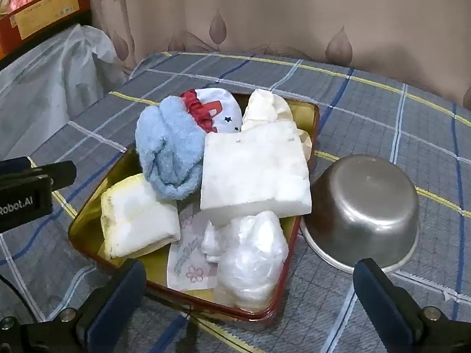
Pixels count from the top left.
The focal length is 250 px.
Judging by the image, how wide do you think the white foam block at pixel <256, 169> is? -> 70 mm.
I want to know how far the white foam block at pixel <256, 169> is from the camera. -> 164 mm.
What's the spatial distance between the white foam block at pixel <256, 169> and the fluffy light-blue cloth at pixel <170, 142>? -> 69 mm.
